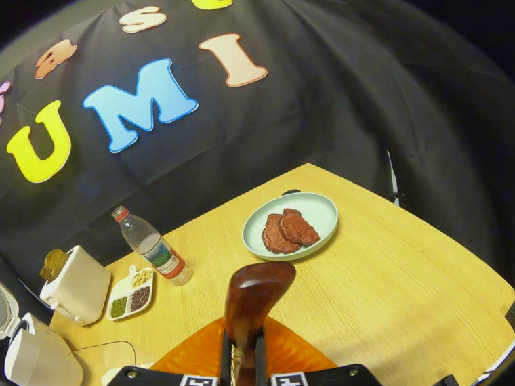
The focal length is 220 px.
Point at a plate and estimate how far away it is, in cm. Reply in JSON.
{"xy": [312, 203], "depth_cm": 45.8}
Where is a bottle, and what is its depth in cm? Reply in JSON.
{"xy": [144, 239], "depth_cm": 37.9}
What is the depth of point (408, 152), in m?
0.507
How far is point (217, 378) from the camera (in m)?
0.069
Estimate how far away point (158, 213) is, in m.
0.776
